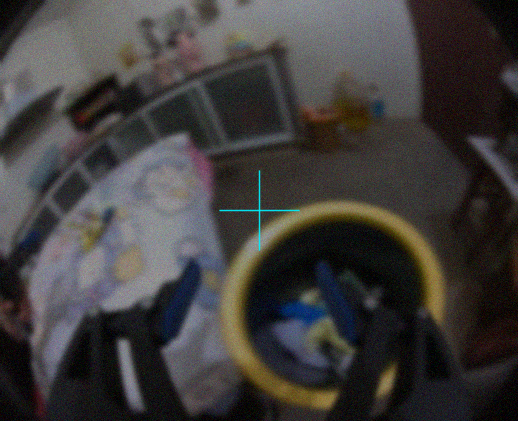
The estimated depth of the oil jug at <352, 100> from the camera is 47.6 in.
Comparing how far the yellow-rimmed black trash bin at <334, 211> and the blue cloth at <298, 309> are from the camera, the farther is the blue cloth.
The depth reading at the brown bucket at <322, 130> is 44.2 in.
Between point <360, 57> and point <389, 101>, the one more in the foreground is point <360, 57>.
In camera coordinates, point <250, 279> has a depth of 10.1 in.
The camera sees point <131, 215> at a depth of 13.9 in.
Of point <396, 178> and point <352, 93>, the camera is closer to point <396, 178>.
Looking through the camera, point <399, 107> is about 49.8 in away.
